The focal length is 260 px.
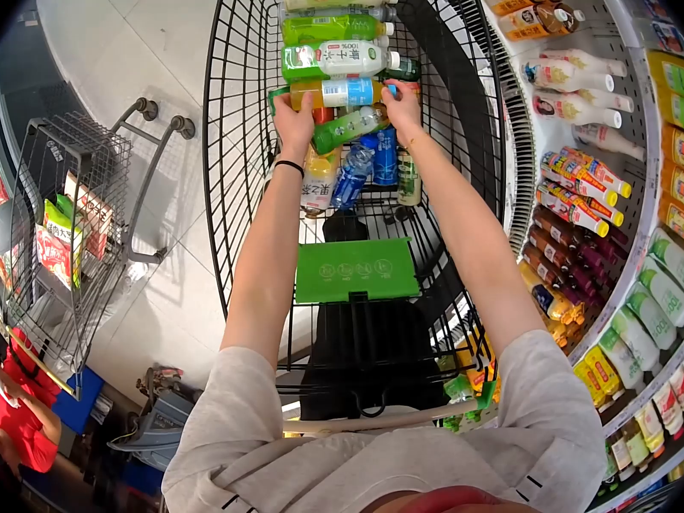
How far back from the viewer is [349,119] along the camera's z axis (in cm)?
49.0

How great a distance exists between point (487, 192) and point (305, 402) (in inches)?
30.17

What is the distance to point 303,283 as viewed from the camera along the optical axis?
54.6cm

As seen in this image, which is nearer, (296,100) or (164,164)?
(296,100)

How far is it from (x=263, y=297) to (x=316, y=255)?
0.29 meters

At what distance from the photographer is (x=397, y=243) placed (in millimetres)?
611

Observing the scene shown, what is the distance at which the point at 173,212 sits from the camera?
1115mm

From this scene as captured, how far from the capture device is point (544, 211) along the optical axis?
26.06 inches

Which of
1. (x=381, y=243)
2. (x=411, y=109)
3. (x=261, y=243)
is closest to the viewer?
(x=261, y=243)

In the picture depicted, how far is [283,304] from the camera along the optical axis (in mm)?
345

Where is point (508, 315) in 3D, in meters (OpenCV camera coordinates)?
(0.186, 0.066, 0.247)

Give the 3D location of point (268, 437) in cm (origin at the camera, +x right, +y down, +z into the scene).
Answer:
(-7.7, 18.9, 22.0)

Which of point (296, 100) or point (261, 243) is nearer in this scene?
point (261, 243)

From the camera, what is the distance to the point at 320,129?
1.620 ft

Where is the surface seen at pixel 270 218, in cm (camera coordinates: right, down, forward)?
(-10.1, -5.3, 36.0)

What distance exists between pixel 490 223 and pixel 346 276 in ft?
1.08

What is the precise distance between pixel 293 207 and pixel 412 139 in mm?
226

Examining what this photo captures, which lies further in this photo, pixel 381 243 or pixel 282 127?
pixel 381 243

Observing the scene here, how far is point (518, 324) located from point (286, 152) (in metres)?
0.42

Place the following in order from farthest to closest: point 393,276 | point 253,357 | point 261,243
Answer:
point 393,276, point 261,243, point 253,357

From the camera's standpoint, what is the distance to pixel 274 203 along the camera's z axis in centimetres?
37.0

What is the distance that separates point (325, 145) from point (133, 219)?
78.4 centimetres

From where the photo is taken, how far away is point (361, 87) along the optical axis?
17.19 inches
